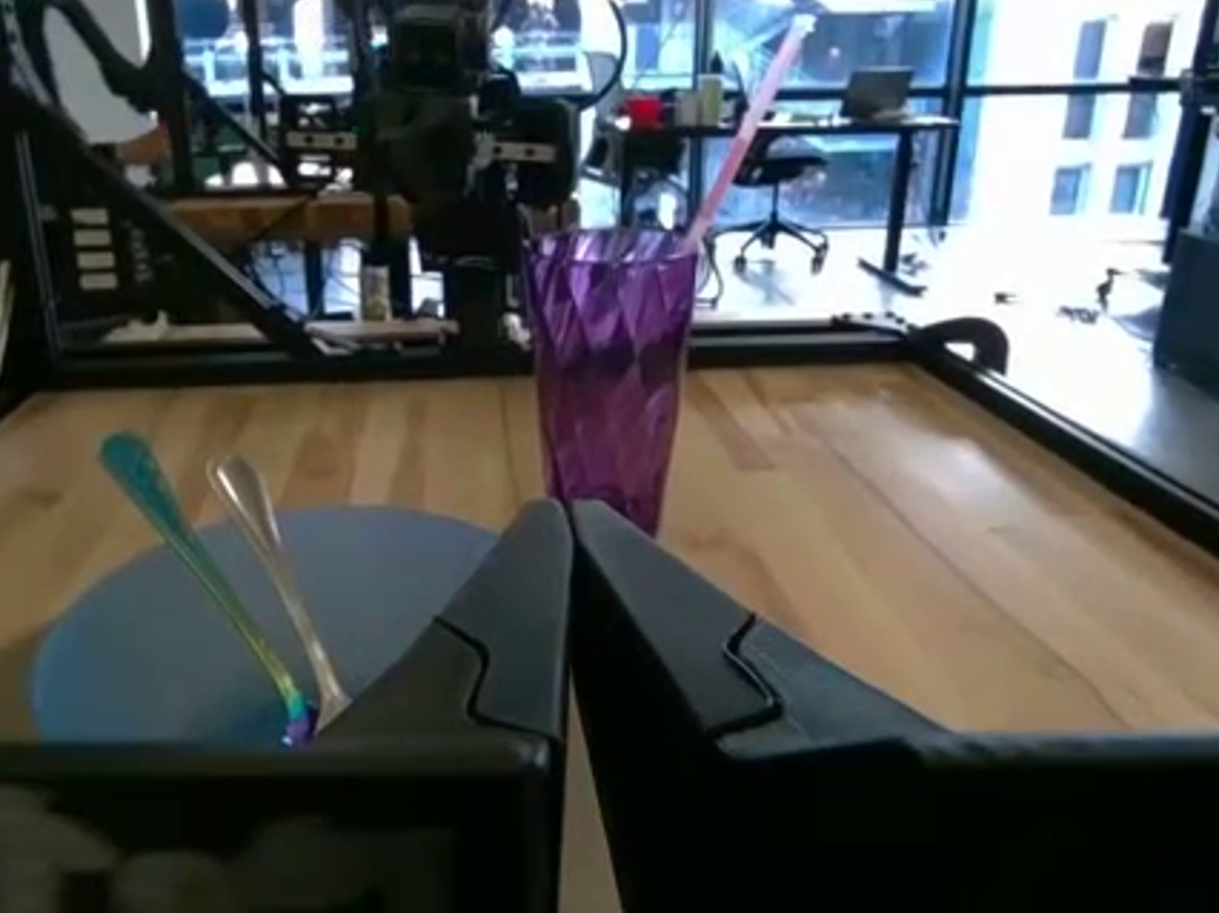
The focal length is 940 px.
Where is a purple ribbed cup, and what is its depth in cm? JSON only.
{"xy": [610, 279], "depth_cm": 44.3}
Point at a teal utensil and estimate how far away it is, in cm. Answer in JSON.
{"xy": [130, 459], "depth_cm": 38.0}
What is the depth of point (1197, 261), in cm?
308.7
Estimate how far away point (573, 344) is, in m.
0.461
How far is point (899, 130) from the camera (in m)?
4.234
